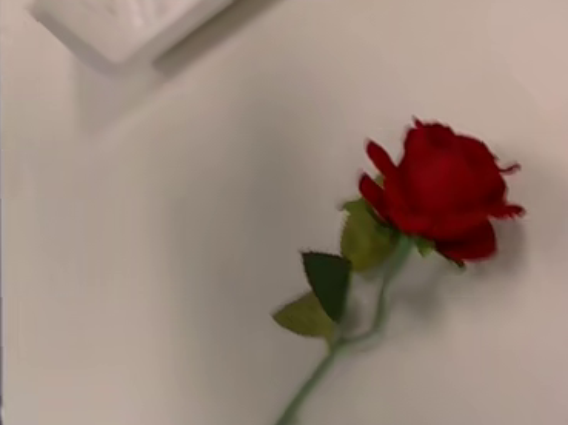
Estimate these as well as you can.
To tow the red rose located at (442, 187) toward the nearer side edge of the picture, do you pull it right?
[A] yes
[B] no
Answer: [A] yes
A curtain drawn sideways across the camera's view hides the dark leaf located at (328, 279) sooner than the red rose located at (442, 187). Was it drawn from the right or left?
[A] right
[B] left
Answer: [B] left
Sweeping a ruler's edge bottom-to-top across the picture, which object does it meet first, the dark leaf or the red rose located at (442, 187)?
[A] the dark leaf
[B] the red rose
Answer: [A] the dark leaf
